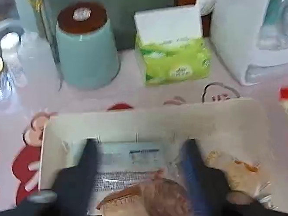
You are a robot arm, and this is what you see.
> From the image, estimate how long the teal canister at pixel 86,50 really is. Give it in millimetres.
163 millimetres
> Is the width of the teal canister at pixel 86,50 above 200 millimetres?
no
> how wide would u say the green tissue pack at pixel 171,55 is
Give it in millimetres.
132 millimetres
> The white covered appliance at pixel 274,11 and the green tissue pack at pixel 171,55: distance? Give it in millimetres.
199 millimetres
